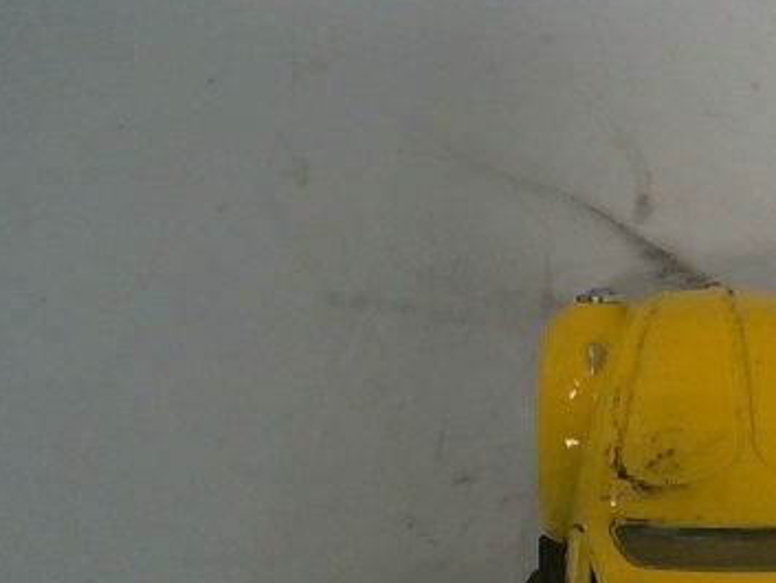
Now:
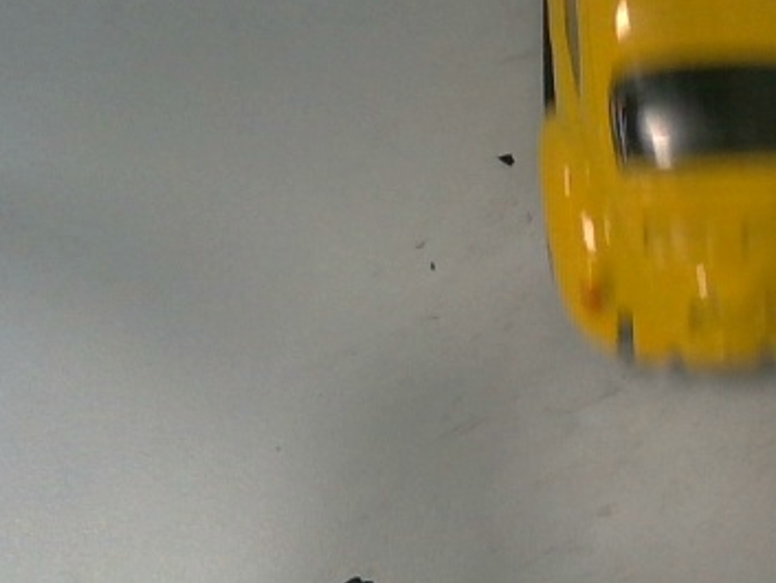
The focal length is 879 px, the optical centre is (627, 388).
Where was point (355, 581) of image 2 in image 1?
on the gripper
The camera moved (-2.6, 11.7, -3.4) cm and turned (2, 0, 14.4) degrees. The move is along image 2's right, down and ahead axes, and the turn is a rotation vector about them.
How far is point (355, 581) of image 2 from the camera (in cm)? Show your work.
In image 1: it moves with the camera, so can't triangulate
Estimated depth ≈ 9.6 cm
